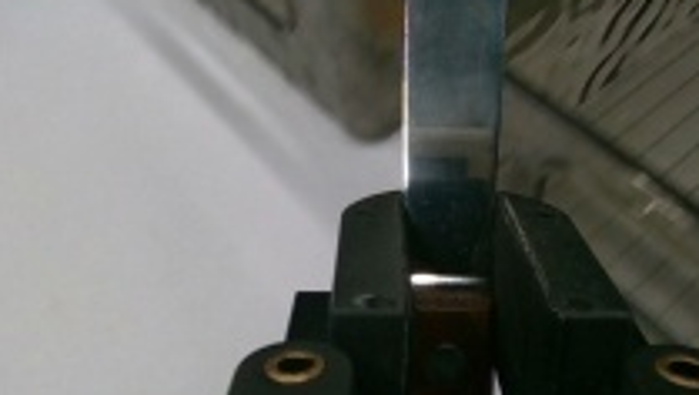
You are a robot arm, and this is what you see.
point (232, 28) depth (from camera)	12 in
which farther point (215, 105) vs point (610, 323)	Point (215, 105)
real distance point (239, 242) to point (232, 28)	4 in
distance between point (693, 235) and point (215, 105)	7 in
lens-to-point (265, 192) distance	10 in
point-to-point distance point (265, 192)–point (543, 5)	4 in
